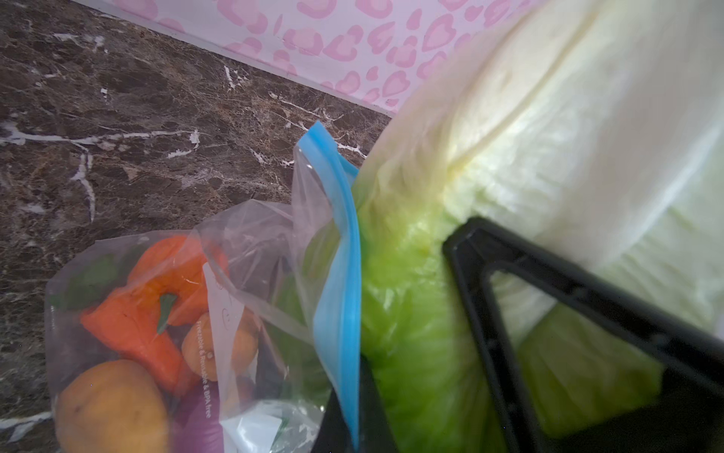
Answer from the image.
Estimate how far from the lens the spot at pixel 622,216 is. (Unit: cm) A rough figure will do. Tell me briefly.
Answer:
The distance from the camera to the spot at pixel 622,216 is 6 cm.
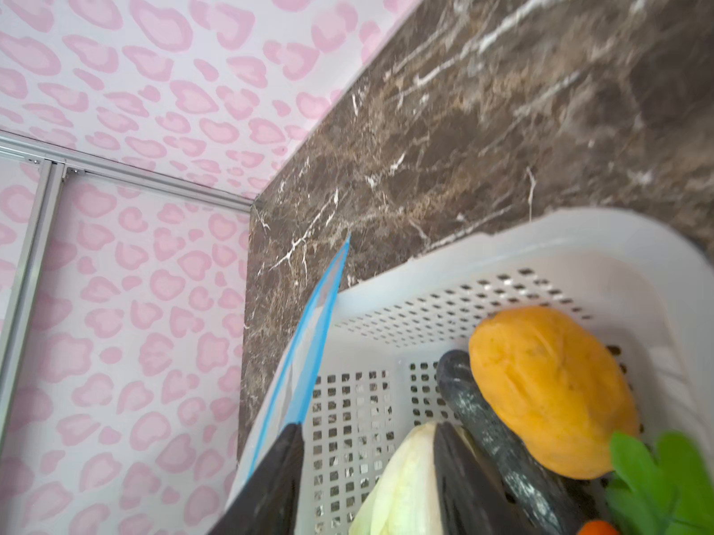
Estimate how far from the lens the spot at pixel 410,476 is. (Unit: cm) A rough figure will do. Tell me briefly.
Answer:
The distance from the camera to the spot at pixel 410,476 is 19 cm.
